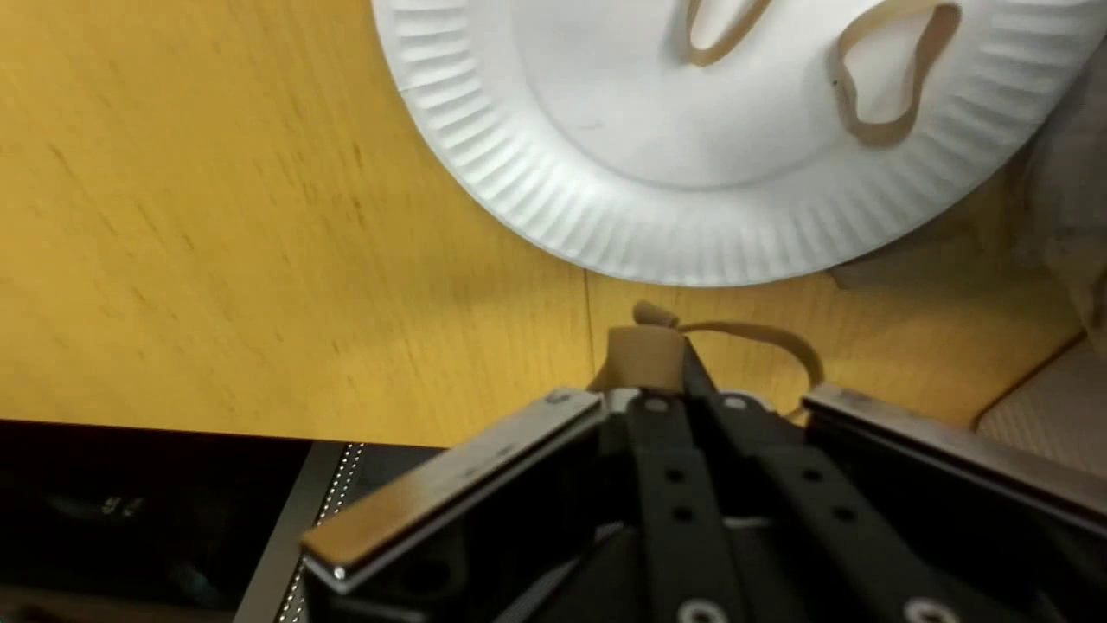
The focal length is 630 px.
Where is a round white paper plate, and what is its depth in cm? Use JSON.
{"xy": [683, 238], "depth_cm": 27.4}
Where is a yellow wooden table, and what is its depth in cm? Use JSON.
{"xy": [260, 260], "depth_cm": 33.8}
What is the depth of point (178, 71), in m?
0.26
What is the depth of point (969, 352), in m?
0.31
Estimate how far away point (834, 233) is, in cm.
25.5
